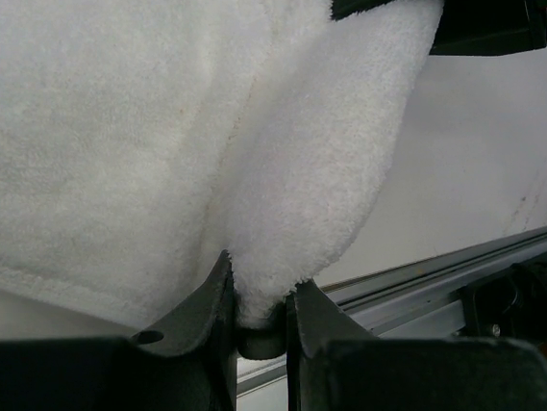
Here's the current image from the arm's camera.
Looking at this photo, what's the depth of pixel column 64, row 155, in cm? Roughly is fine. It's about 15 centimetres away.
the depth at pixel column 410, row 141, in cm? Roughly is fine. About 27 centimetres.
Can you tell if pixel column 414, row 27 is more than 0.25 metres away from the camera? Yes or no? No.
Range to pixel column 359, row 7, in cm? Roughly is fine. I'd estimate 16 centimetres.
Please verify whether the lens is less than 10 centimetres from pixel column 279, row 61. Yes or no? No.
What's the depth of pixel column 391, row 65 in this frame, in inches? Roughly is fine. Roughly 6 inches.
